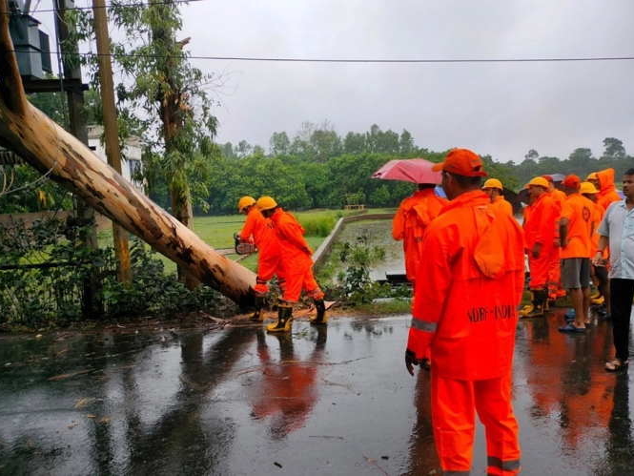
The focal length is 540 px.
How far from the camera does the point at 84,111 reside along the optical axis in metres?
7.57

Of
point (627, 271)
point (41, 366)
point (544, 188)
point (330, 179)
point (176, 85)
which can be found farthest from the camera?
point (330, 179)

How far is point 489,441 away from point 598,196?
5.90 metres

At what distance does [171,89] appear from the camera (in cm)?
842

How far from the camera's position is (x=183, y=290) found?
7.84m

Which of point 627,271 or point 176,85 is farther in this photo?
point 176,85

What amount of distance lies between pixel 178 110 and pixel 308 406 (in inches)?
229

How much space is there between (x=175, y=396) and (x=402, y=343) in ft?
8.25

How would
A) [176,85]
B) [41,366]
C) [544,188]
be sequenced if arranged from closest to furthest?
[41,366] < [544,188] < [176,85]

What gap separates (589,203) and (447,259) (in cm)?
479

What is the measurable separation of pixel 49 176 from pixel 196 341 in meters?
2.57

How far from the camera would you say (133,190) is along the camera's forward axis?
6921mm

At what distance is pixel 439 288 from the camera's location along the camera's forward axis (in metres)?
2.69

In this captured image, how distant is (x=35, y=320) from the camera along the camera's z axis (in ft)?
24.4

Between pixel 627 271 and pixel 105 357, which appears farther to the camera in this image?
pixel 105 357

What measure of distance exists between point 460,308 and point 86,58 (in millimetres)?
6939

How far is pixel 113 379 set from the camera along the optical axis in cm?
517

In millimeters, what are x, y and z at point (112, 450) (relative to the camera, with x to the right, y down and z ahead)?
(-1391, 1443, 3698)

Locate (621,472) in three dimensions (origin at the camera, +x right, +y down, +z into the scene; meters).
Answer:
(1.78, 1.37, 3.12)

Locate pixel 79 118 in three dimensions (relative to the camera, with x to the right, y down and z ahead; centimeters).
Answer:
(-325, -163, 746)

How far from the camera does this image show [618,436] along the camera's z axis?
3567 mm

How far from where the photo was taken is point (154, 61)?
8205mm
